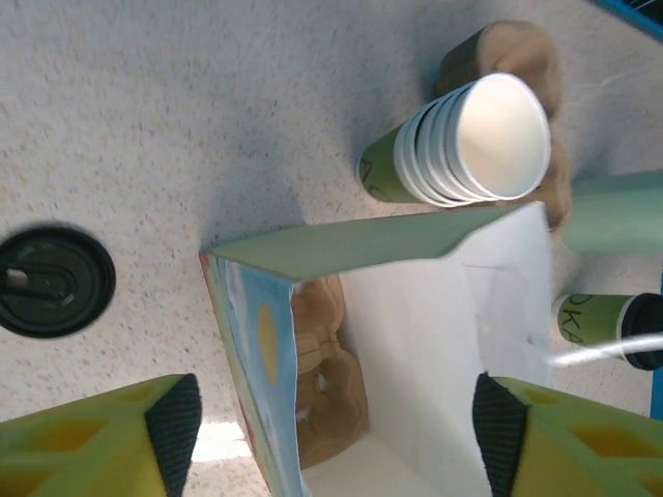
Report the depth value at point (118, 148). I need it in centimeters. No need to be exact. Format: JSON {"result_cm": 34}
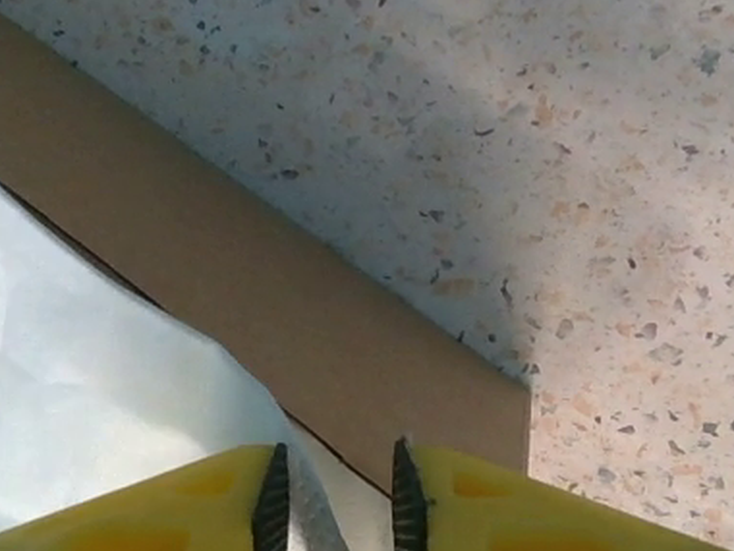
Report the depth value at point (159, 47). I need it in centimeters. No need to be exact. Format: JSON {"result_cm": 15}
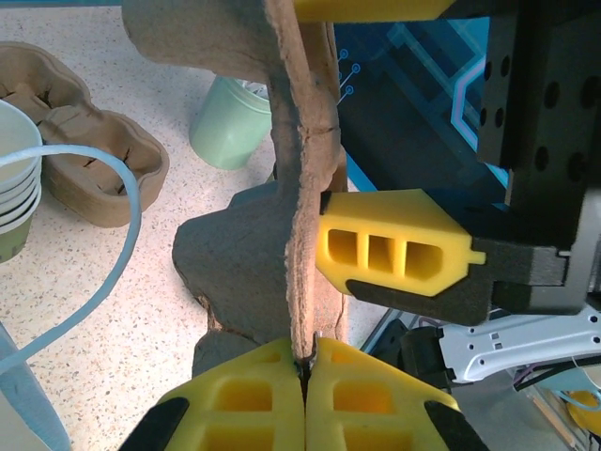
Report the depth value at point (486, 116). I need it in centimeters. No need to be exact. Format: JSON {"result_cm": 13}
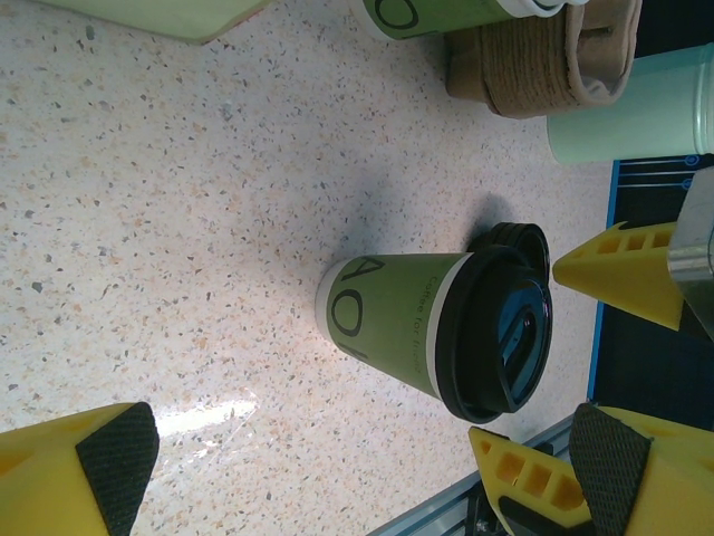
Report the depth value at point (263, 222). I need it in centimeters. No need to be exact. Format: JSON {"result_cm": 24}
